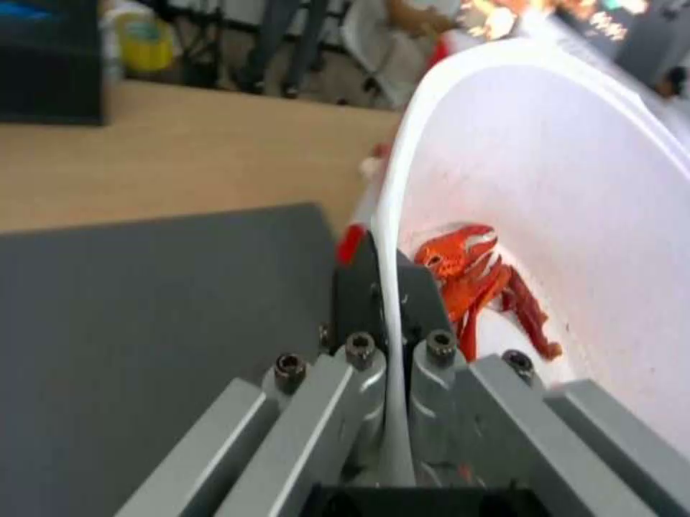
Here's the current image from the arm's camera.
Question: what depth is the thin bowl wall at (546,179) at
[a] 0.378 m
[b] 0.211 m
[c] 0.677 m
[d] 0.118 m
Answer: b

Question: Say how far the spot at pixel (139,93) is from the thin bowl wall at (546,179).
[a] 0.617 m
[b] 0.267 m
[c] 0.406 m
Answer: a

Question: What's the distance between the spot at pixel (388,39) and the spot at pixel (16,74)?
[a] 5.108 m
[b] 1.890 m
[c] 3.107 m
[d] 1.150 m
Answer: b

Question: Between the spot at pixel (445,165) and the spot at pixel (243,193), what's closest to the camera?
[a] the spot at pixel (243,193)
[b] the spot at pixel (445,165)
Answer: b

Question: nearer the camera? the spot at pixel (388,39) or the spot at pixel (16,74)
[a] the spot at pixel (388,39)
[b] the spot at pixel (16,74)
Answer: b

